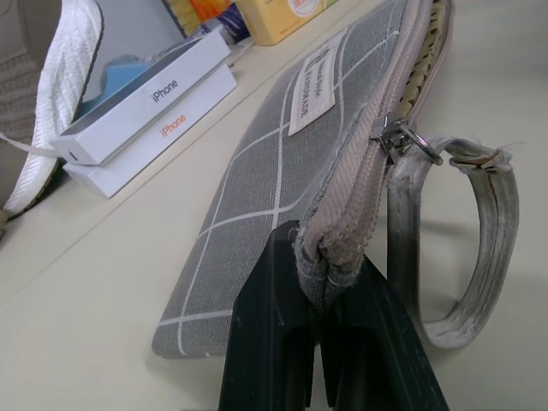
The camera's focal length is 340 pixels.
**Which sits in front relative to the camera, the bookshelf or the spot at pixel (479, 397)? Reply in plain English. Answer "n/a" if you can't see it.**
n/a

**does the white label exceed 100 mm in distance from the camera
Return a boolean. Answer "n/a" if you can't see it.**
true

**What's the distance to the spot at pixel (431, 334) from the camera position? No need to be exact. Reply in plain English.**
Depth: 92 mm.

